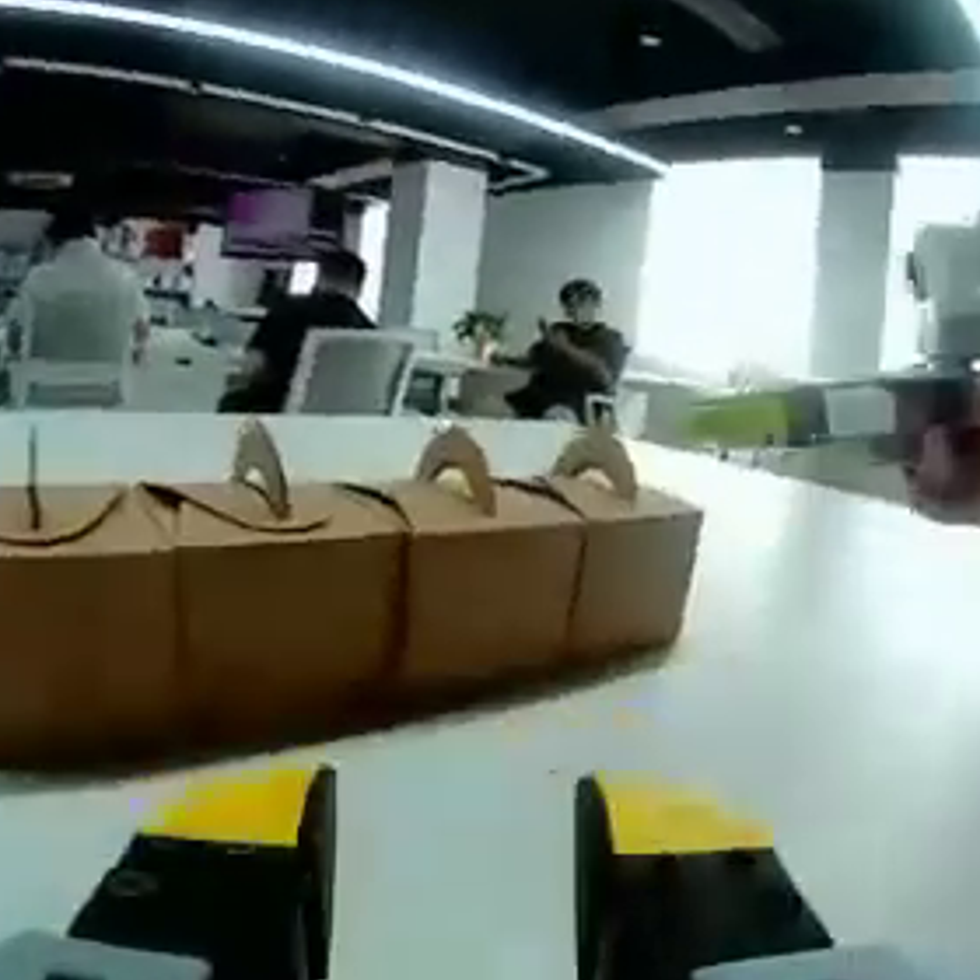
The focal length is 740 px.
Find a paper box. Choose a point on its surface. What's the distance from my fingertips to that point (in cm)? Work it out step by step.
Where the fingertips would meet: at (423, 725), depth ≈ 12.4 cm
Paper box: at (495, 551), depth ≈ 32.3 cm
Ahead = object depth − fingertip depth = 32.3 − 12.4 = 19.9 cm
Right of the fingertips ≈ 2.8 cm
Down from the fingertips ≈ -0.2 cm
Total distance = √(ahead² + right² + down²) = √(19.9² + 2.8² + (-0.2)²) = 20.1 cm
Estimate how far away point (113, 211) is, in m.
4.84
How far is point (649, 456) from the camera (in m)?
1.14
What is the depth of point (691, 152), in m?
4.67
